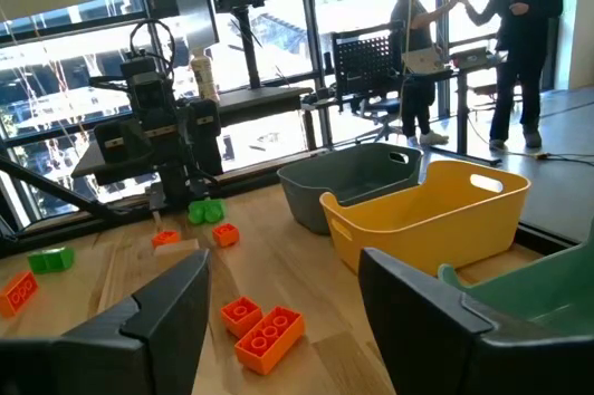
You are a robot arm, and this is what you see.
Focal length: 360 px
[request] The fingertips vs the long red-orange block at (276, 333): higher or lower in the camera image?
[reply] Higher.
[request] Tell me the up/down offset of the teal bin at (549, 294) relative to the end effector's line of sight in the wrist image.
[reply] 0.125 m down.
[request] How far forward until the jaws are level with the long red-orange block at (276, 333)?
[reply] 0.168 m.
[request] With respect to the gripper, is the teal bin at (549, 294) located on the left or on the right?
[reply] Right.
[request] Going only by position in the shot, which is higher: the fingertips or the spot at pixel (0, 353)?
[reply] The fingertips.
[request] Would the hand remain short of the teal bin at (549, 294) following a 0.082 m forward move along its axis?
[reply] Yes.
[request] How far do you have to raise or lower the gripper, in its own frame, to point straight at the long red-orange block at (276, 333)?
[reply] 0.169 m down.
